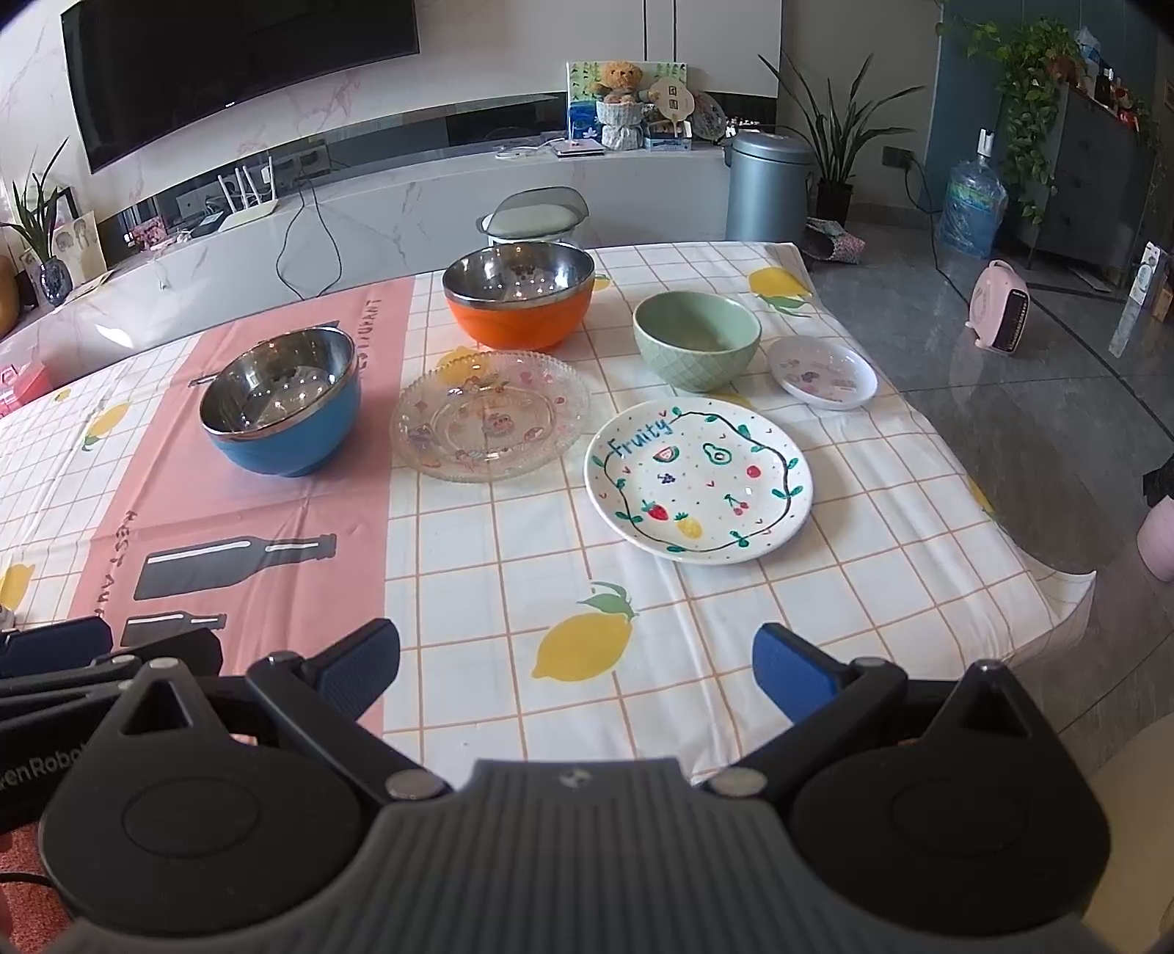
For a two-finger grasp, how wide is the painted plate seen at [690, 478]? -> 5.6 inches
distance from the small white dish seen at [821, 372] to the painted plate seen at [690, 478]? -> 7.1 inches
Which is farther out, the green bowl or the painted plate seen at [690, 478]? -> The green bowl
